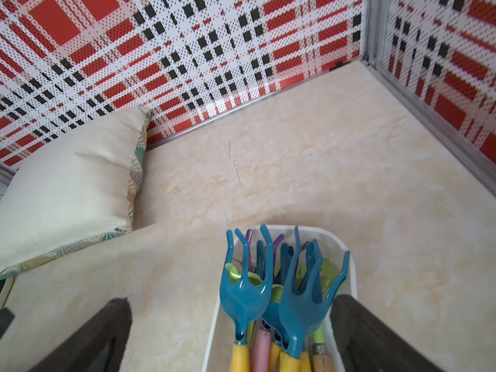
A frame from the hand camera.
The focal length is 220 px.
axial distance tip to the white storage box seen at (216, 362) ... 4 in.
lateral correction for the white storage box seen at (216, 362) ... Left.
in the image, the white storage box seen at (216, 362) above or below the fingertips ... Below.
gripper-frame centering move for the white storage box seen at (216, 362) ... 1 in to the left / 8 in down.
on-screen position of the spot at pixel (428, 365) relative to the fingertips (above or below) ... Below.
